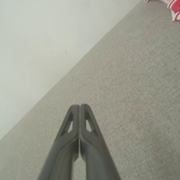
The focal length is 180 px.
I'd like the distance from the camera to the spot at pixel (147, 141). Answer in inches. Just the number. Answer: 7.3
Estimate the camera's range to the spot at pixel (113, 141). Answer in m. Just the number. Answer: 0.220
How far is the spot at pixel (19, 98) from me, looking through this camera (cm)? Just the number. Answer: 69.2
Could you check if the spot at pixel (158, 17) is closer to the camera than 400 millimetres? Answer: yes
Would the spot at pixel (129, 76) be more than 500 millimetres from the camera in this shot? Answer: no
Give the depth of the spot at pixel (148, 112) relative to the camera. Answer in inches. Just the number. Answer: 8.2
